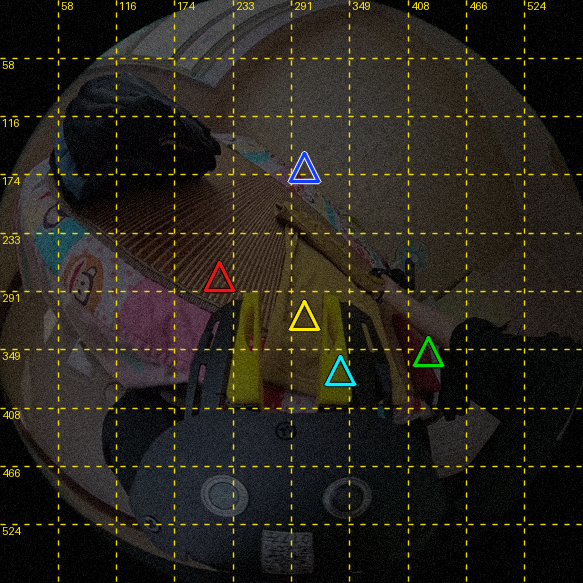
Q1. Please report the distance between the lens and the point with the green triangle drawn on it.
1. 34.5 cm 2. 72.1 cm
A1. 2.

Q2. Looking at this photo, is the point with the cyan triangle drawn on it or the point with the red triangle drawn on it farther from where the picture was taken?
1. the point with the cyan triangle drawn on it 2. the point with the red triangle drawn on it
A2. 2.

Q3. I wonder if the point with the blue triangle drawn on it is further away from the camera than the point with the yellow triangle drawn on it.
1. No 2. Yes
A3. 2.

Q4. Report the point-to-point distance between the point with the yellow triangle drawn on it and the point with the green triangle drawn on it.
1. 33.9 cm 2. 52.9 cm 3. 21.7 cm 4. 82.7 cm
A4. 4.

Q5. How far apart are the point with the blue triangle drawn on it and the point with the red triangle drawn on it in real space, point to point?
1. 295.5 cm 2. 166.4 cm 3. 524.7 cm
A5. 2.

